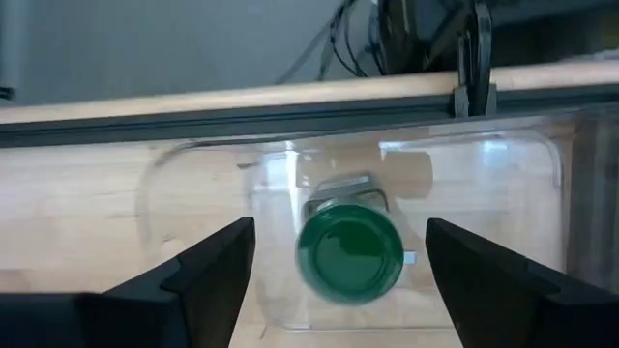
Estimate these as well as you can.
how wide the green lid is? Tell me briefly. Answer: Maybe 0.044 m.
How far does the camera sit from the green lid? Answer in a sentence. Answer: It's roughly 0.131 m from the lens.
